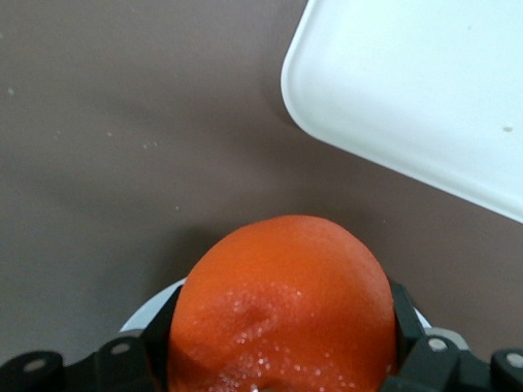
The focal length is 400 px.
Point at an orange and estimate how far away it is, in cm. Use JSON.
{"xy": [284, 309], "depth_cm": 11.0}
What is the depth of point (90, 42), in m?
0.22
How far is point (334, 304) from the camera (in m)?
0.11
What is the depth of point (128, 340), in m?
0.11
